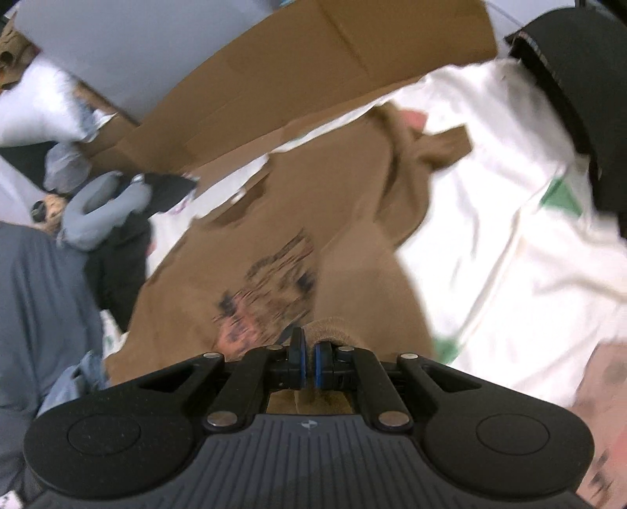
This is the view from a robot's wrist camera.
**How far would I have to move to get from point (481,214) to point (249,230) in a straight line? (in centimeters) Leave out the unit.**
32.3

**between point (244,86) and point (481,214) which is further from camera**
point (244,86)

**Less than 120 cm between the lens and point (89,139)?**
yes

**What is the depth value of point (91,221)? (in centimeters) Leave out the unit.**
53.8

